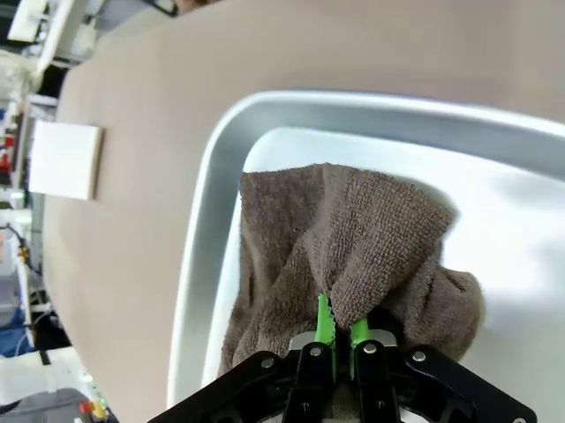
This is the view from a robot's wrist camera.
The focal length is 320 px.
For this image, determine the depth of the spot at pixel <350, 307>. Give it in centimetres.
Maybe 11.5 centimetres.
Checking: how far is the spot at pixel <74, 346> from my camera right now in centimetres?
53.1 centimetres from the camera.
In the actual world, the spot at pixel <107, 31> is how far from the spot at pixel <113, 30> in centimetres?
It's about 24.9 centimetres.
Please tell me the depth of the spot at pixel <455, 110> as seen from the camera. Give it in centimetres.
The spot at pixel <455, 110> sits about 11.4 centimetres away.
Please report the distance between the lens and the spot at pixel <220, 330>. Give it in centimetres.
It's 22.9 centimetres away.
